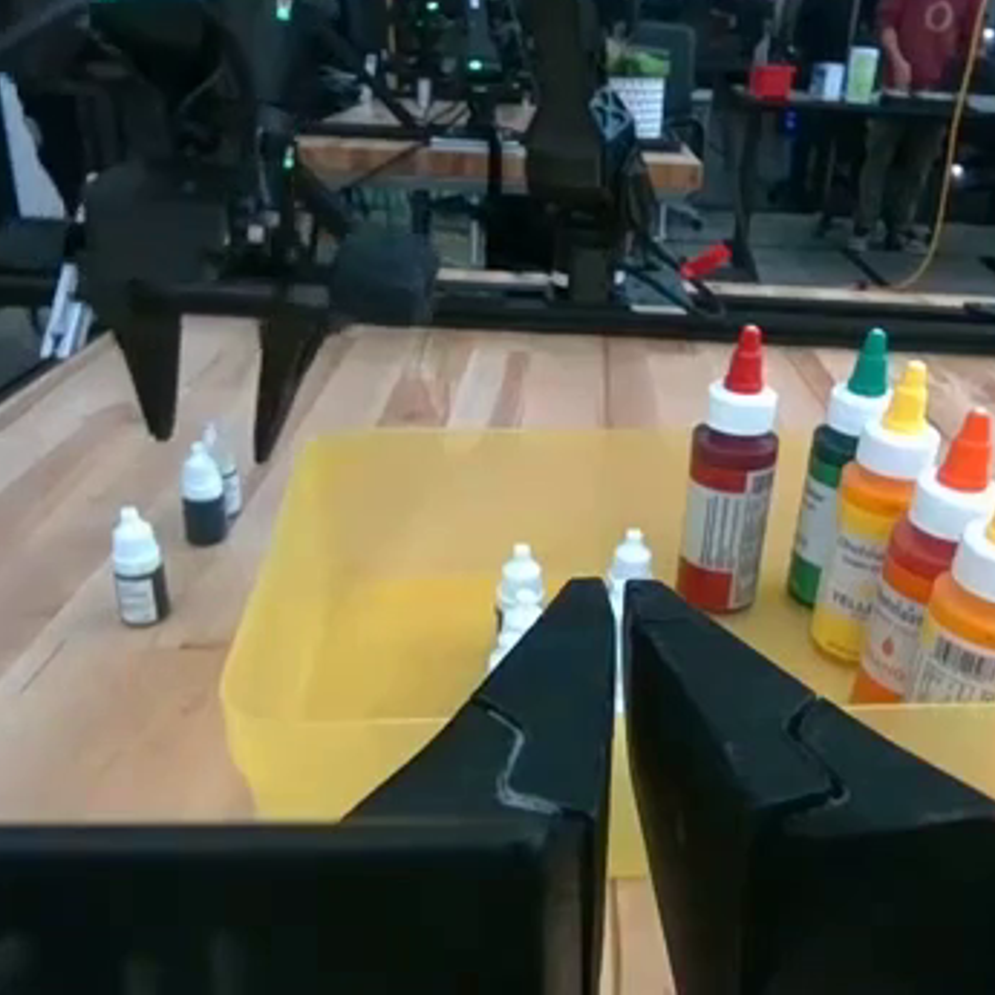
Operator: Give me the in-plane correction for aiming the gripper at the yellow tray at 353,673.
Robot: left by 3.2 inches; down by 5.6 inches
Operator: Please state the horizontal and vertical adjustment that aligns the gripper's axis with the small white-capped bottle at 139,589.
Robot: left by 6.7 inches; down by 4.7 inches
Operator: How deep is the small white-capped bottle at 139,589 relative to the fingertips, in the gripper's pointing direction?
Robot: approximately 9.2 inches
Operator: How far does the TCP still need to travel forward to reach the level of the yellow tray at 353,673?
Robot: approximately 8.3 inches
